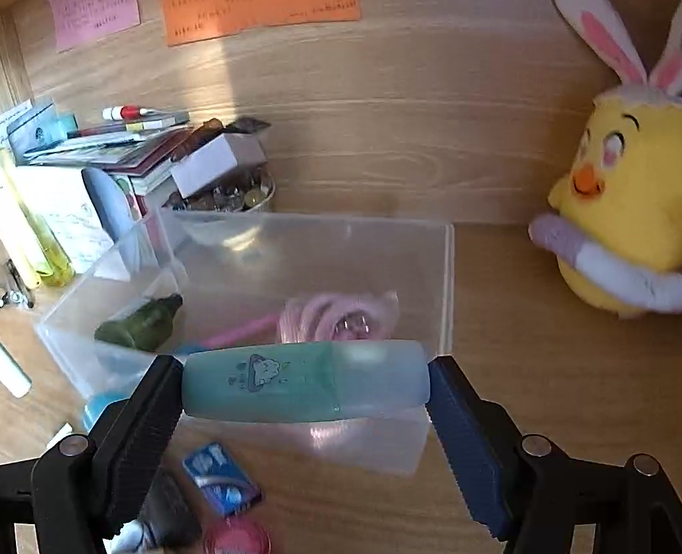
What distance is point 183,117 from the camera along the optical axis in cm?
40.6

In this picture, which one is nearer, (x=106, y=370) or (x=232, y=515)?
(x=232, y=515)

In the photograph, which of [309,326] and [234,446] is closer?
[234,446]

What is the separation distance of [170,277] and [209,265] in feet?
0.131

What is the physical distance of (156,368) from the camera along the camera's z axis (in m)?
0.102

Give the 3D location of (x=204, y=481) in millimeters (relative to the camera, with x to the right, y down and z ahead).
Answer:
(-77, 121, 209)

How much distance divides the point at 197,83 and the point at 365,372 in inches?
15.63

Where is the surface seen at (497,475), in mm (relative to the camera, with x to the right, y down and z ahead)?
(31, 38, 69)

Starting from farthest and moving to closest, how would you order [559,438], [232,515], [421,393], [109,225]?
[109,225], [559,438], [232,515], [421,393]

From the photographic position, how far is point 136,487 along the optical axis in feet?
0.227

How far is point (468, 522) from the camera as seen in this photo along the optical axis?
0.186 m

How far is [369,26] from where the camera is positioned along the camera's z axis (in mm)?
322

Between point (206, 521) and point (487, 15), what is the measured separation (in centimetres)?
43.2

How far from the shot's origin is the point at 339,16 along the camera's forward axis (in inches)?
12.62

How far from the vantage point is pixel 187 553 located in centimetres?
17.7

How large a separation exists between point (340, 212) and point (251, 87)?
0.541 feet

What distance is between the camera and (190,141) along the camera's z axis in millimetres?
348

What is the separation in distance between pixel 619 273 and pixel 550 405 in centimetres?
9.7

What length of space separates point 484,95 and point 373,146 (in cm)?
12.3

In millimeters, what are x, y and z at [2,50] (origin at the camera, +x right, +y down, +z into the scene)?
(-449, -305, 344)

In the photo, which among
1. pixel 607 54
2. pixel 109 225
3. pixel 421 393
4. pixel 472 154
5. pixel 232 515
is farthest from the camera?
pixel 472 154

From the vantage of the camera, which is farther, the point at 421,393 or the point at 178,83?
the point at 178,83

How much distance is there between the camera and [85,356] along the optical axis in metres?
0.221
